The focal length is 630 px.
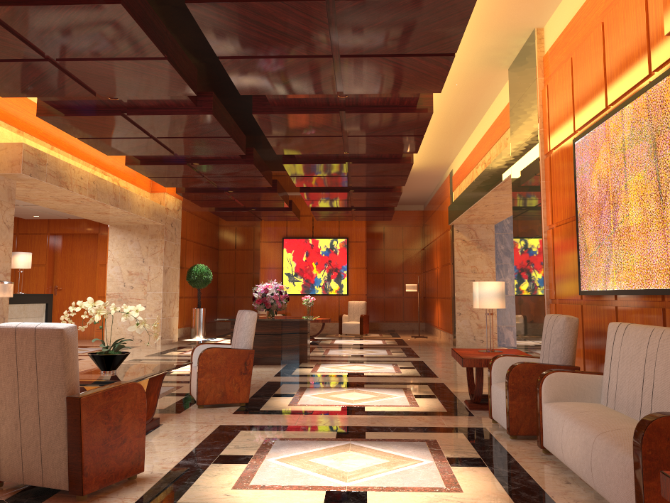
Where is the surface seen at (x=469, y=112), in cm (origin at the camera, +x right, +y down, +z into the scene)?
(226, -233, 1046)

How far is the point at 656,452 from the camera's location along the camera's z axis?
2851 mm

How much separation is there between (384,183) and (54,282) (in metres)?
9.38

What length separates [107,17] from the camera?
4.85 meters

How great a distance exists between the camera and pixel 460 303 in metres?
14.1

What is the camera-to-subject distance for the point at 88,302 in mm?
5143

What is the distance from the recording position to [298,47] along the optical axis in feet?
17.9

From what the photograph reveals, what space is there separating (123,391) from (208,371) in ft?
8.62

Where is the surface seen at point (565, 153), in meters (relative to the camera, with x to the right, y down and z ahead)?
(2.31, -0.98, 6.27)

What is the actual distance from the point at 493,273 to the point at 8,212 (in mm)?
9765

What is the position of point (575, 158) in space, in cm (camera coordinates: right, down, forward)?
(224, -86, 582)

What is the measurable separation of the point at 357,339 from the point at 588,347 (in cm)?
1100

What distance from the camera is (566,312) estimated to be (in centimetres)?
633

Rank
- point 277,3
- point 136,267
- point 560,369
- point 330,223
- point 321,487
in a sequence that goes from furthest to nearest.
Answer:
1. point 330,223
2. point 136,267
3. point 560,369
4. point 277,3
5. point 321,487

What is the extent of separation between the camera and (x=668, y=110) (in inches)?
159

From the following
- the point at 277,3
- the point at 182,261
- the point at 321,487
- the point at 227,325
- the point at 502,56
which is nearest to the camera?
the point at 321,487

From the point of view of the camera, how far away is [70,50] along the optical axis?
18.2ft

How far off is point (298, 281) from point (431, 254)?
4039 millimetres

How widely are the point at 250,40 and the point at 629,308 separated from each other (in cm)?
374

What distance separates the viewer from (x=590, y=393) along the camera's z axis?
4.51 meters

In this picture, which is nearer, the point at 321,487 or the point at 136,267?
the point at 321,487

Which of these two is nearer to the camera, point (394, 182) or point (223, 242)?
point (394, 182)

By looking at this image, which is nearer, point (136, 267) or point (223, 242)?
point (136, 267)
